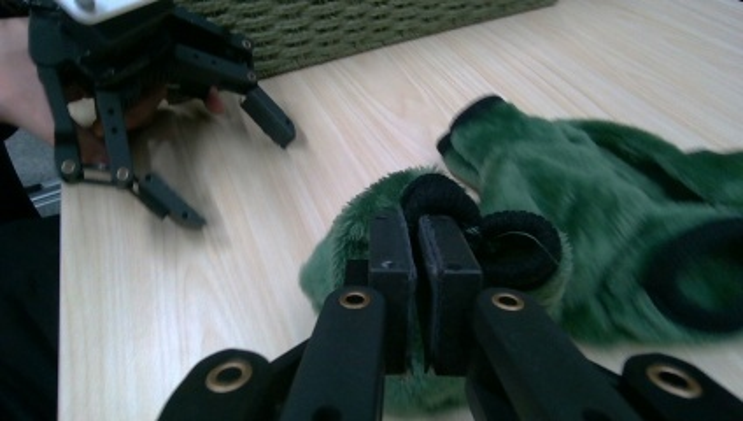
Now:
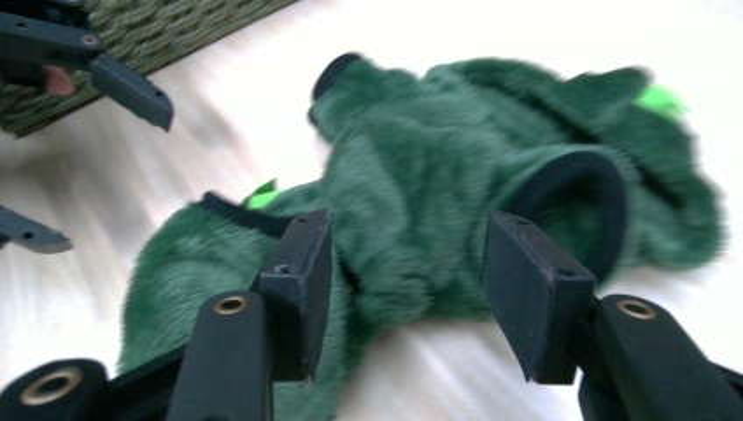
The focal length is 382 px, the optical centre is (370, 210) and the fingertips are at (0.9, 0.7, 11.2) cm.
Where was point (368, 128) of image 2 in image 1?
[519, 161]
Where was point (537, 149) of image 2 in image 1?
[675, 206]
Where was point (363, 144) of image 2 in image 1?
[515, 173]
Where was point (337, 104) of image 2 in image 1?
[484, 134]
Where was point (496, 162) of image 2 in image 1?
[647, 210]
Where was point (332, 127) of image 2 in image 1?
[475, 153]
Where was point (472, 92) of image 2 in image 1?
[595, 147]
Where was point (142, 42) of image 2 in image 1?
[291, 46]
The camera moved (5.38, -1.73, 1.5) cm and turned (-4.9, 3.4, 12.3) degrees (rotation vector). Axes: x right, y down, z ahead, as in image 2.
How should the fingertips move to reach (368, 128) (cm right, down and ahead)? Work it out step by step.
Same point in image 1: (519, 161)
Lens distortion: small
Without the rotation = (519, 161) rotated by (4.9, -3.4, -12.3) degrees = (479, 101)
Disparity in x = 479 − 368 = 111 px
Pixels from centre = 479 − 370 = 109 px
Depth = (focal length × move right − pixels from centre × move ahead) ÷ disparity = (382 × 5.38 − 109 × 1.5) ÷ 111 = (2055.16 − 163.5) ÷ 111 = 1891.66 ÷ 111 = 17.0 cm
Right of the camera = (x − centre x) × depth ÷ focal length = (368 − 370) × 17.0 ÷ 382 = -0.1 cm
Down from the camera = (y − centre y) × depth ÷ focal length = (128 − 210) × 17.0 ÷ 382 = -3.6 cm
From the fingertips = (right, down, depth) − fingertips = (-0.1, -3.6, 17.0) − (0.9, 0.7, 11.2) = (-1.0, -4.3, 5.8) cm
Would closing now pinch that exact spot? no
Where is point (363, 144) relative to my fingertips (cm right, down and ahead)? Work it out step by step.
Same point in image 1: (515, 173)
Lens distortion: small
Without the rotation = (515, 173) rotated by (4.9, -3.4, -12.3) degrees = (477, 113)
Disparity in x = 477 − 363 = 114 px
Pixels from centre = 477 − 370 = 107 px
Depth = (focal length × move right − pixels from centre × move ahead) ÷ disparity = (382 × 5.38 − 107 × 1.5) ÷ 114 = (2055.16 − 160.5) ÷ 114 = 1894.66 ÷ 114 = 16.6 cm
Right of the camera = (x − centre x) × depth ÷ focal length = (363 − 370) × 16.6 ÷ 382 = -0.3 cm
Down from the camera = (y − centre y) × depth ÷ focal length = (144 − 210) × 16.6 ÷ 382 = -2.9 cm
From the fingertips = (right, down, depth) − fingertips = (-0.3, -2.9, 16.6) − (0.9, 0.7, 11.2) = (-1.2, -3.6, 5.4) cm
Would closing now pinch that exact spot? no
